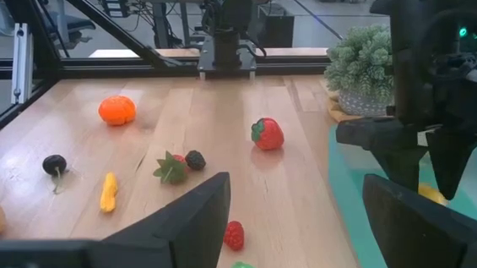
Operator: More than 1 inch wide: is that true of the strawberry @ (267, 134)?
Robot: Yes.
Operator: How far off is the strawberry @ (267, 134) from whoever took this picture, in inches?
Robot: 15.0
